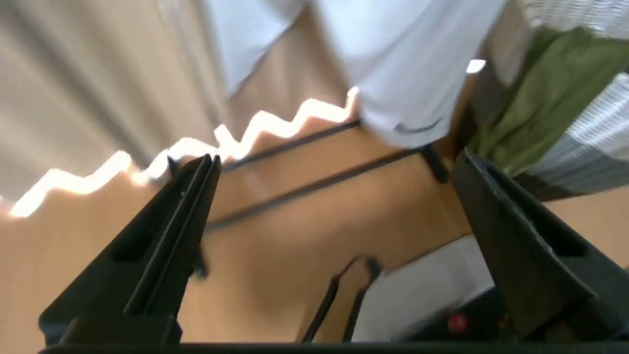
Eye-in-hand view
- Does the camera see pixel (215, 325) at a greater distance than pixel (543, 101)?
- yes
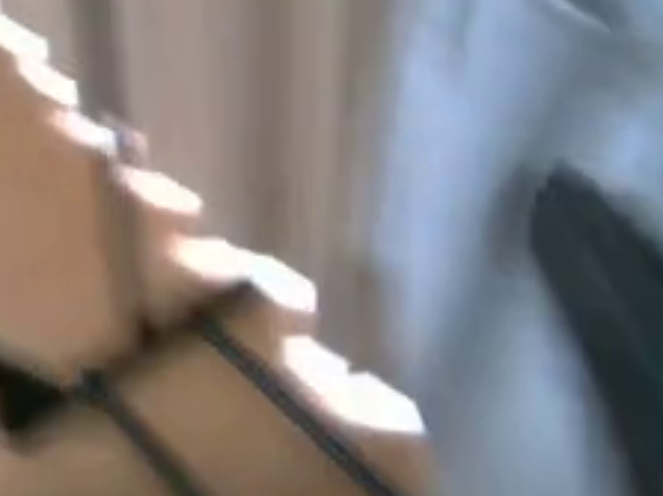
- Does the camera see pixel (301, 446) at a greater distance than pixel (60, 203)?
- no
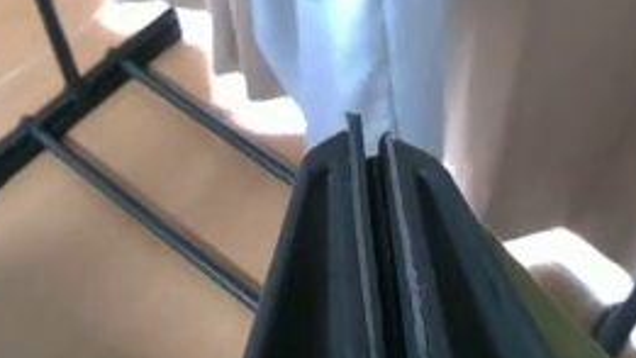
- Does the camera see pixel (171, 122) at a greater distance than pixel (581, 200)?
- yes
